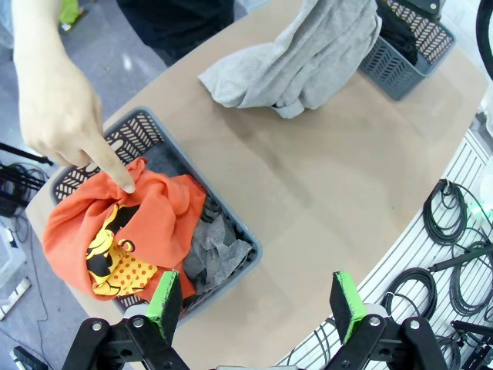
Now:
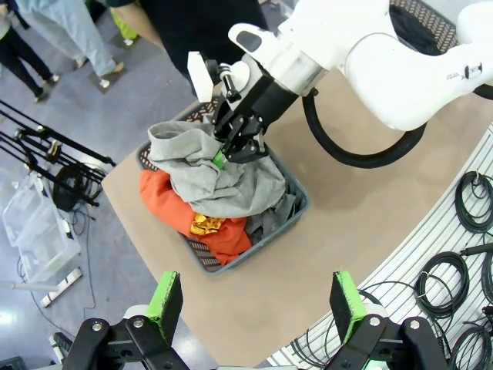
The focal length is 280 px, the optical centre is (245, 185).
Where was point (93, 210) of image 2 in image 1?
hidden
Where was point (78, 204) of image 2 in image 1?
[19, 209]
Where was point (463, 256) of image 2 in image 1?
[431, 272]
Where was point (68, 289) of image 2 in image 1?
[20, 301]
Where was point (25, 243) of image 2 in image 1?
out of view
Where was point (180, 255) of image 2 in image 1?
hidden
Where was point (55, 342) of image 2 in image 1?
[16, 357]
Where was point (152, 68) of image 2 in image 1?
[90, 55]
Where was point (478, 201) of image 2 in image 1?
[447, 211]
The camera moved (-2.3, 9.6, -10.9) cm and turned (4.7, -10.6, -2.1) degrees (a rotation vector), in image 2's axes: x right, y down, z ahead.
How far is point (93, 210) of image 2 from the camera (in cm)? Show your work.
Match in image 1: hidden, so can't triangulate
Estimated depth ≈ 169.4 cm
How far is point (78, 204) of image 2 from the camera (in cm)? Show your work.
Match in image 1: (19, 209)
Lens distortion: too large to triangulate
Estimated depth ≈ 173.4 cm
